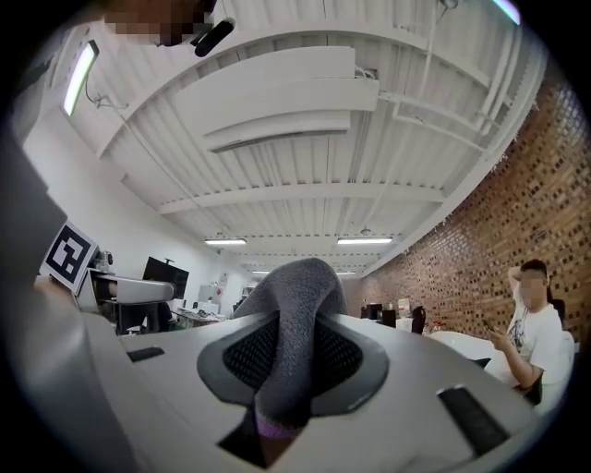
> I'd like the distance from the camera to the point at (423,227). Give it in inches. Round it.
The point at (423,227) sits about 89 inches away.
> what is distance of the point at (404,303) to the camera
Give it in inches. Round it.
It's about 101 inches away.
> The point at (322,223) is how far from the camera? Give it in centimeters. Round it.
298 centimeters.
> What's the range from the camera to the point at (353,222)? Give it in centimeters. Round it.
Approximately 287 centimeters.
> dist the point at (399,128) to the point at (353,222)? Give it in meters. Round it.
~1.97 meters
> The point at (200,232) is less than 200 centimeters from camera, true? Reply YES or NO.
NO
